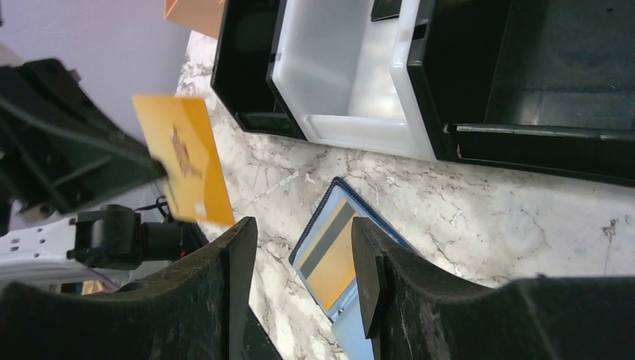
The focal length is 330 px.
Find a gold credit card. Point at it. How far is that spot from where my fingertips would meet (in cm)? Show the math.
Where the fingertips would meet: at (305, 222), depth ≈ 14.9 cm
Gold credit card: at (173, 116), depth ≈ 18.0 cm
Forward = object depth - fingertip depth = 18.0 - 14.9 = 3.1 cm
Right of the fingertips ≈ -7.5 cm
Down from the fingertips ≈ -5.5 cm
Total distance = √(forward² + right² + down²) = √(3.1² + (-7.5)² + (-5.5)²) = 9.8 cm
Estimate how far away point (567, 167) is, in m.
0.14
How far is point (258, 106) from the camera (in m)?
0.37
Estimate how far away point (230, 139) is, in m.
0.46
